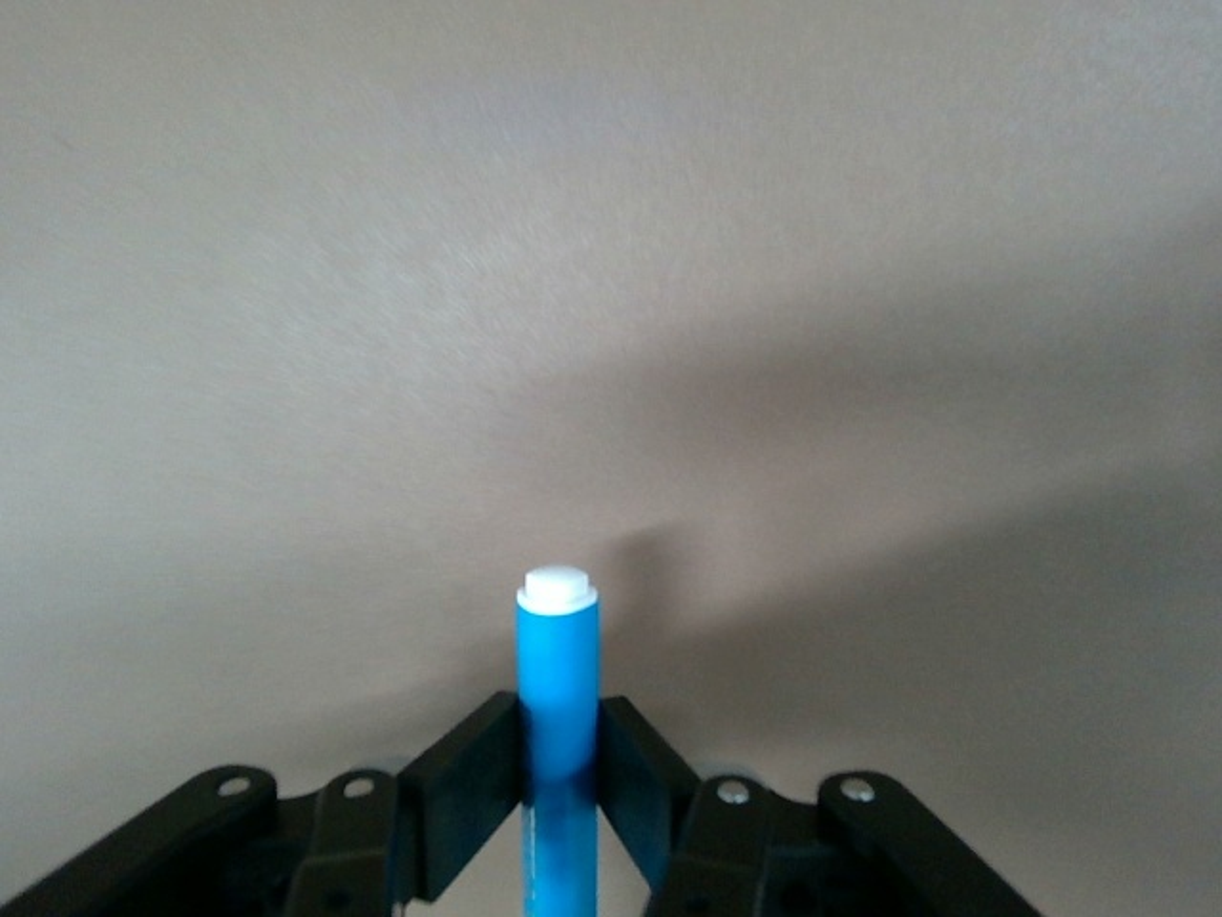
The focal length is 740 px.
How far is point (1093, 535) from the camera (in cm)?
16.7
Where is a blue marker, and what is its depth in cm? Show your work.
Location: (558, 602)
Endpoints: (526, 741), (594, 741)
Apparent span = 594 - 526 = 68 px
Actual span ≈ 1.4 cm
Depth = focal length · actual span / apparent span = 740 · 1.4 / 68 = 15.2 cm
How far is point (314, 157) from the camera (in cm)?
17.2
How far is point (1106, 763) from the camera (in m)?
0.176
